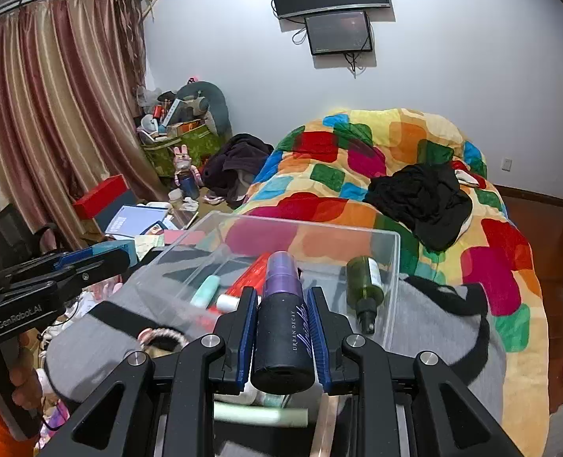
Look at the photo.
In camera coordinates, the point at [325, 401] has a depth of 0.166 meters.
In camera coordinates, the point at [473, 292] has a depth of 0.234 meters.
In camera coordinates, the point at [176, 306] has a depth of 0.205 meters.
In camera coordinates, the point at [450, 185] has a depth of 0.567 meters.
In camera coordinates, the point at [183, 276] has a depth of 0.299 meters.
